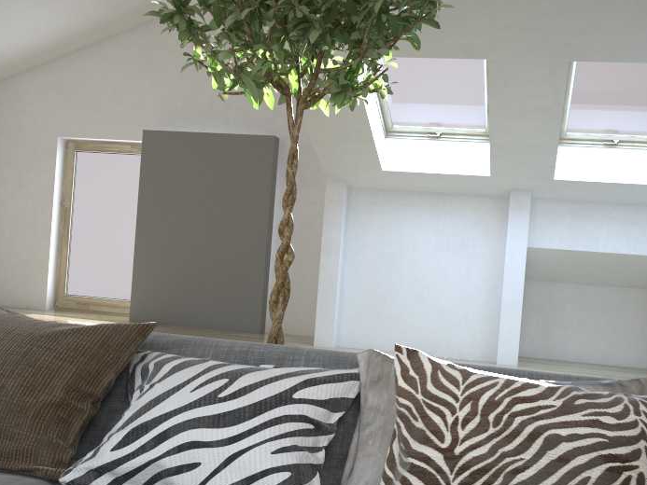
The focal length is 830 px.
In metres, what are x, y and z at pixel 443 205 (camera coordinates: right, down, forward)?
(1.21, -0.37, 8.38)

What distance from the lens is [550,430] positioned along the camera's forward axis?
1392 millimetres

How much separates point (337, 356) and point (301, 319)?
7.70 meters

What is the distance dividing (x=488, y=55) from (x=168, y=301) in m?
5.02

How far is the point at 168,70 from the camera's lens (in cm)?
1007

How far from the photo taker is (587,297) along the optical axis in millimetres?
8816

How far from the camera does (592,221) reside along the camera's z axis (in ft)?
26.4

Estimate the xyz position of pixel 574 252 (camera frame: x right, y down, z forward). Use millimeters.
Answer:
(2473, 97, 8099)

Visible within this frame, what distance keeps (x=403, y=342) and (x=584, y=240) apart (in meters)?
2.06

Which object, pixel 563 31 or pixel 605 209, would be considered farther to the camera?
pixel 605 209

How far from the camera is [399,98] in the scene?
7629mm

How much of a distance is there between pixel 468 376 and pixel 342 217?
6964 millimetres

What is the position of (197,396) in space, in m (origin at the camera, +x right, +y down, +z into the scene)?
(-0.25, 0.31, 1.67)

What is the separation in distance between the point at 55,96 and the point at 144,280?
2.65 m

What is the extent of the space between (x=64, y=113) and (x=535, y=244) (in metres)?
5.95

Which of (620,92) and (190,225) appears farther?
(190,225)

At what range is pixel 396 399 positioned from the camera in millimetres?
1541

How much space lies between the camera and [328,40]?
7.44 feet

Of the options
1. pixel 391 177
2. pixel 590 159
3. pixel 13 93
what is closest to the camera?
pixel 590 159

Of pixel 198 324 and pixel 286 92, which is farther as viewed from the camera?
pixel 198 324

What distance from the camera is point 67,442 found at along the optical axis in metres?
1.73

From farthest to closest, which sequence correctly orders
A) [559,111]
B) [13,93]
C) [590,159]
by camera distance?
1. [13,93]
2. [590,159]
3. [559,111]

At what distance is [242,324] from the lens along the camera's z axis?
9401mm
